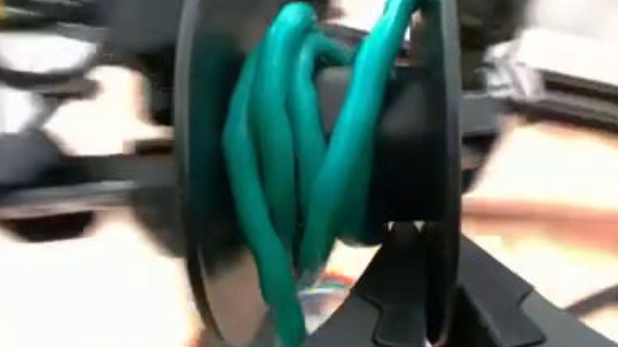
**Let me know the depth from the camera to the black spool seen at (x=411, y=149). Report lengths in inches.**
4.0 inches

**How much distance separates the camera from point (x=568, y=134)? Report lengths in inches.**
20.9 inches

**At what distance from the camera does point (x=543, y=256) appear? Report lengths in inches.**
16.7 inches

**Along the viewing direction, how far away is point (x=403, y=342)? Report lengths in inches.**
2.4 inches

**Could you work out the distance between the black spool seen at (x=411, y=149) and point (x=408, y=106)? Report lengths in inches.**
0.3 inches

